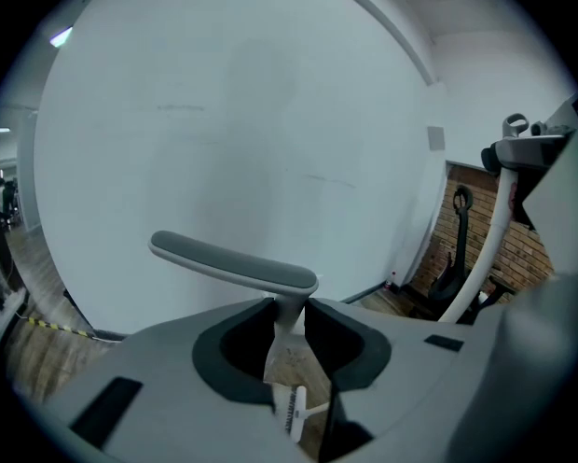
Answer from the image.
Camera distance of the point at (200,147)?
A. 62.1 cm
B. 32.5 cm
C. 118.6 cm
B.
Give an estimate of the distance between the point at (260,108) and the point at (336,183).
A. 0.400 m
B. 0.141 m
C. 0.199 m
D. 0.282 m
A.
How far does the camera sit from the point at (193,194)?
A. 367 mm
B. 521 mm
A.
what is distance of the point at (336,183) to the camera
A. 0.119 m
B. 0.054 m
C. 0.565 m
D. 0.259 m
C.
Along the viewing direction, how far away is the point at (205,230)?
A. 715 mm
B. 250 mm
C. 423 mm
C.
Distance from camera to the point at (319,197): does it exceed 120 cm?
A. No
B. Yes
A.
